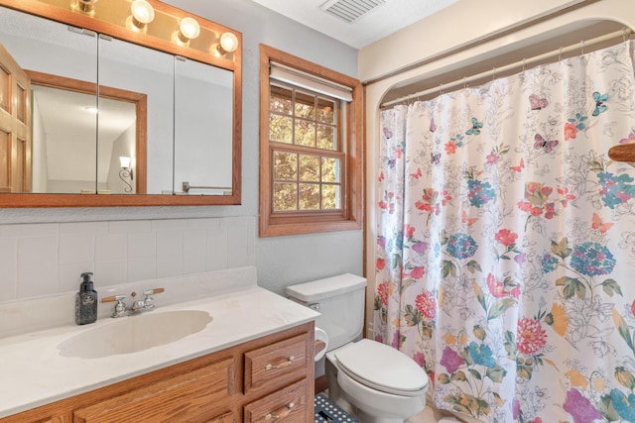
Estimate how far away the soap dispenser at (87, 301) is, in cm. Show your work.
Endpoints: (86, 272), (86, 324)
Real size ≈ 19.9 cm
Size in the image = 324 − 272 = 52 px
Focal length ≈ 320 px
Distance from the camera = focal length × real size ÷ size in the image = 320 × 19.9 ÷ 52 = 122.5 cm
